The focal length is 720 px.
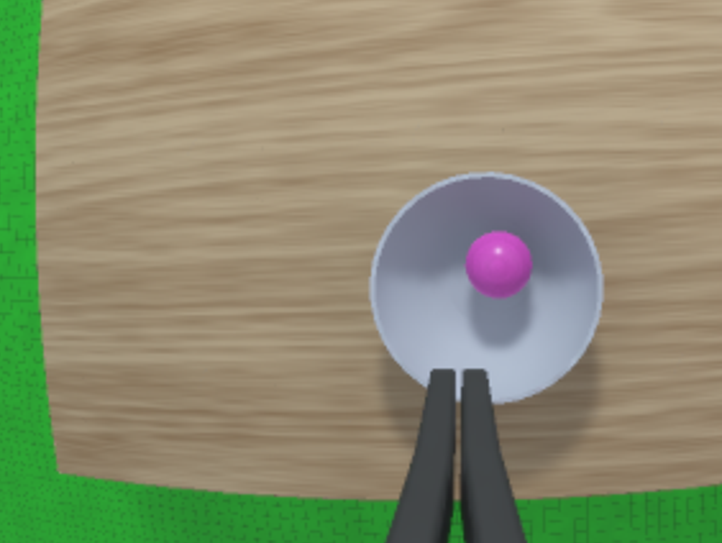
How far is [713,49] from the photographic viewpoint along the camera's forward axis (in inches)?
17.07

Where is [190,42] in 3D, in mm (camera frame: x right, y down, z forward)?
(-134, -172, 523)

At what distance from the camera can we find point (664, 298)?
0.45 meters

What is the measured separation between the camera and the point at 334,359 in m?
0.51

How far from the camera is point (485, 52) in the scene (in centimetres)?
47.1

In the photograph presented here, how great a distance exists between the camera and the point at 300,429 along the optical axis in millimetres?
518

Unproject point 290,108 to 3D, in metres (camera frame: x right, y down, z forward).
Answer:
(-0.052, -0.116, 0.506)

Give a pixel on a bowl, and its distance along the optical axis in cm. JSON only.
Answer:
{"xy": [472, 324], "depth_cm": 48.0}

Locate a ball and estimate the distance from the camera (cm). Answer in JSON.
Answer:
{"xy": [497, 265], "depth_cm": 43.1}

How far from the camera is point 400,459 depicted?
502 millimetres

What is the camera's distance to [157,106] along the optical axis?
1.745 feet

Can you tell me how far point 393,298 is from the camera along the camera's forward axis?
18.34 inches
